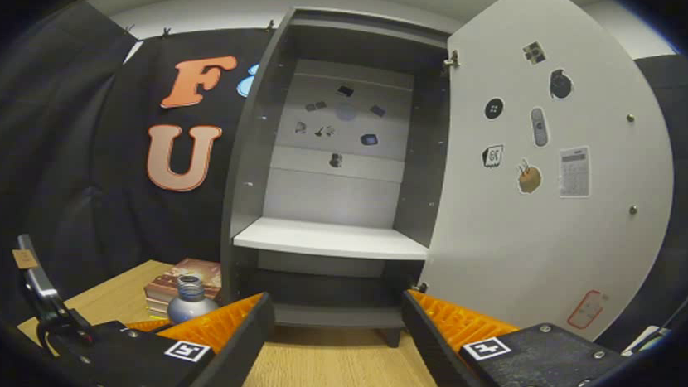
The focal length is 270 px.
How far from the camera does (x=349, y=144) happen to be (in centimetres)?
76.7

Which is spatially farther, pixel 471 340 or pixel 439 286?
pixel 439 286

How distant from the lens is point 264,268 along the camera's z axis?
784mm

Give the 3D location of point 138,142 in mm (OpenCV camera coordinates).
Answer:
(-830, -240, 808)

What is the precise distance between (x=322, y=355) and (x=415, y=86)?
89.4cm

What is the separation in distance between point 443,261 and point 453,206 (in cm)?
11.0

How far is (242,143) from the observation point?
0.409m

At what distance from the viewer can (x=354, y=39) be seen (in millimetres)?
561

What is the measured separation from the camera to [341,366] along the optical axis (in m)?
0.462

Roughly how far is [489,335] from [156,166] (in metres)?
1.111

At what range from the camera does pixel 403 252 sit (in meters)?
0.493

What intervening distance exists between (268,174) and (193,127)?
0.446 m

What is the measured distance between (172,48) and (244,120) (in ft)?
3.073

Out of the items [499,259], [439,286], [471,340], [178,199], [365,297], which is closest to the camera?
[471,340]

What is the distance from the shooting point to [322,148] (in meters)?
0.755

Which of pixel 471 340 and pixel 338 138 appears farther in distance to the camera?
pixel 338 138

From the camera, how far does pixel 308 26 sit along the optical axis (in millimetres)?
497

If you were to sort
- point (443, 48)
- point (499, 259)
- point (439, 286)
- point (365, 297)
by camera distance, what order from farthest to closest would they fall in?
point (365, 297) > point (443, 48) > point (439, 286) > point (499, 259)

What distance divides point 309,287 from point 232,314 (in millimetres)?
642

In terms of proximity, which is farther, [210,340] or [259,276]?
[259,276]

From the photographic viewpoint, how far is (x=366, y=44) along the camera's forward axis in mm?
582

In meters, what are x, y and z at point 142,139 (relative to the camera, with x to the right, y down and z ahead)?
(-0.814, -0.251, 0.812)

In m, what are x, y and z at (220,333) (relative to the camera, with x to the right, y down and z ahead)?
(-0.053, 0.069, 0.090)
